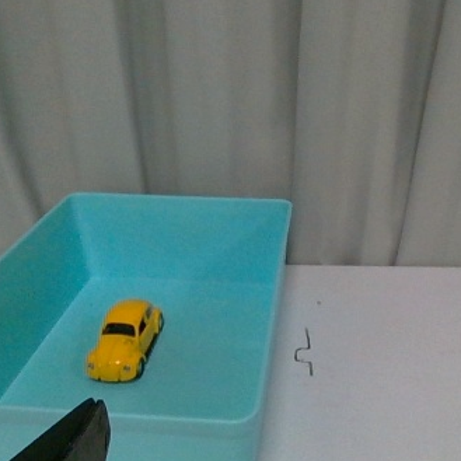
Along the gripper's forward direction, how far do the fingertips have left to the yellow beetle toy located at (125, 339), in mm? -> about 308 millimeters
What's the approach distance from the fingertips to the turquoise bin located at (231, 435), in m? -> about 0.153 meters
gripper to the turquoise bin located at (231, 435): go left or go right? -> left
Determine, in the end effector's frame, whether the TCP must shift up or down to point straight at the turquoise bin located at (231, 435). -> down
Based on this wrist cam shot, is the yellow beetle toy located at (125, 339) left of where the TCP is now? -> yes
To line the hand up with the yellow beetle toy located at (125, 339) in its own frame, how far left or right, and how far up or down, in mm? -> left: 133 millimeters, then down: 205 millimeters
